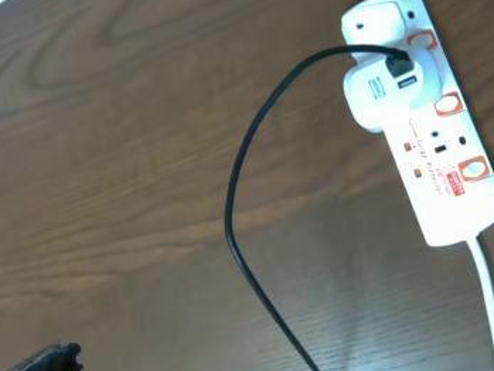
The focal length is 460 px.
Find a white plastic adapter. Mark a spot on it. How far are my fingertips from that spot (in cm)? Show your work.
Where the fingertips would meet: pixel (290, 369), depth ≈ 9.5 cm
White plastic adapter: pixel (406, 105), depth ≈ 33.3 cm
Forward = object depth - fingertip depth = 33.3 - 9.5 = 23.8 cm
Right of the fingertips ≈ 8.4 cm
Down from the fingertips ≈ -10.4 cm
Distance = √(forward² + right² + down²) = √(23.8² + 8.4² + (-10.4)²) = 27.3 cm
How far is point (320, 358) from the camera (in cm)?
40.8
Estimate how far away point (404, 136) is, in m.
0.363
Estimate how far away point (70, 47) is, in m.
0.501
